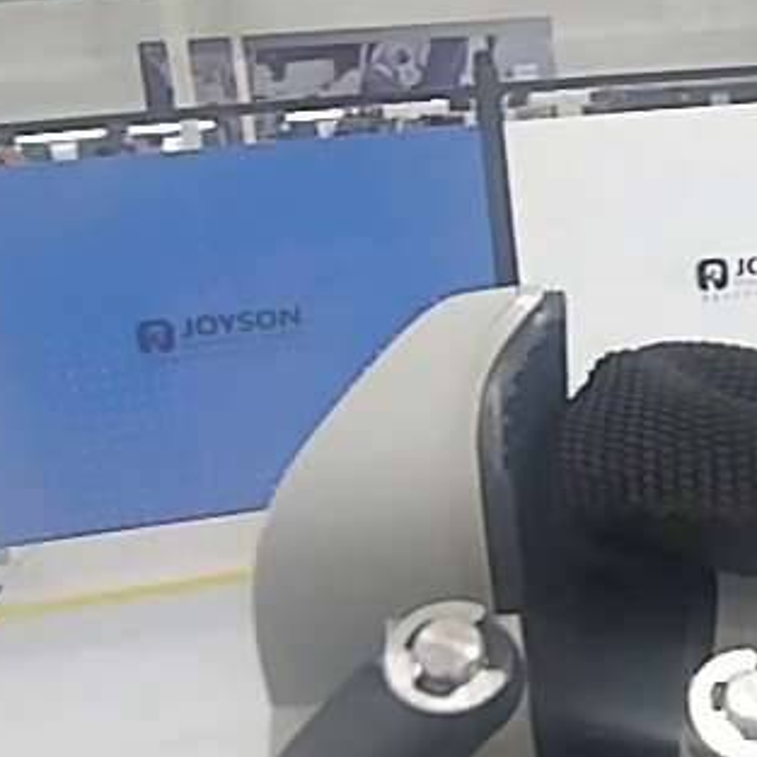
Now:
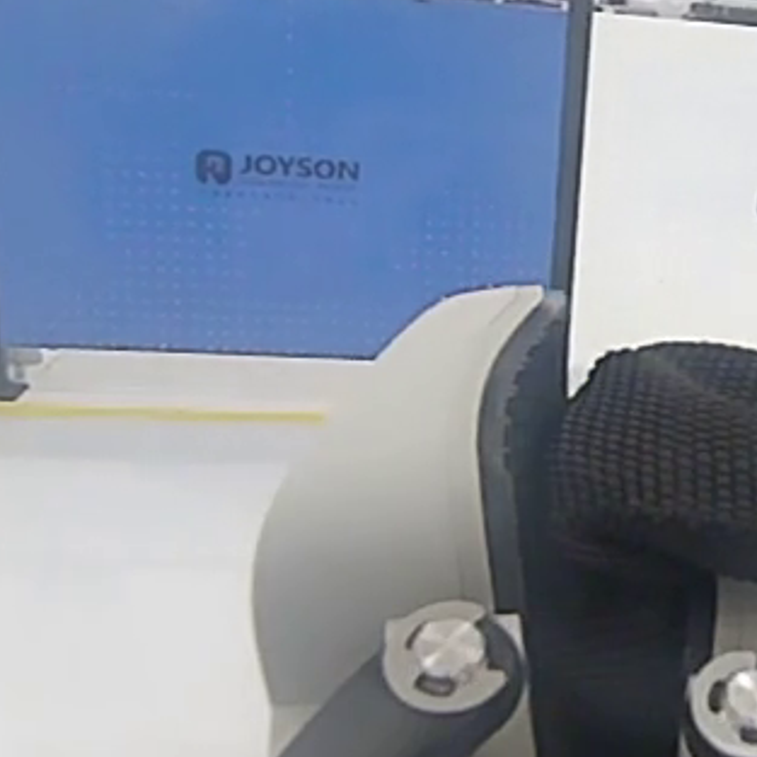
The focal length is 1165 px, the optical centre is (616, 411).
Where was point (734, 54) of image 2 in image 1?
[643, 137]
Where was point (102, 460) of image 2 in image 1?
[89, 649]
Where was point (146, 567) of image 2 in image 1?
[153, 750]
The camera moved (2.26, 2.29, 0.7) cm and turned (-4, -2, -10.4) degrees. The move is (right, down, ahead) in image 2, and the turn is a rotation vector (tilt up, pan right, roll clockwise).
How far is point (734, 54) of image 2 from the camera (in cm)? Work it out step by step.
Match in image 1: (643, 137)
Lens distortion: small
Without the rotation = (643, 137) rotated by (4, 2, 10.4) degrees = (742, 63)
Shift in y = 63 - 54 = 9 px, too small to triangulate
Estimated depth: about 291.2 cm
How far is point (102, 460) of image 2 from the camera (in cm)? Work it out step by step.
Match in image 1: (89, 649)
Lens distortion: too large to triangulate
Estimated depth: about 254.6 cm
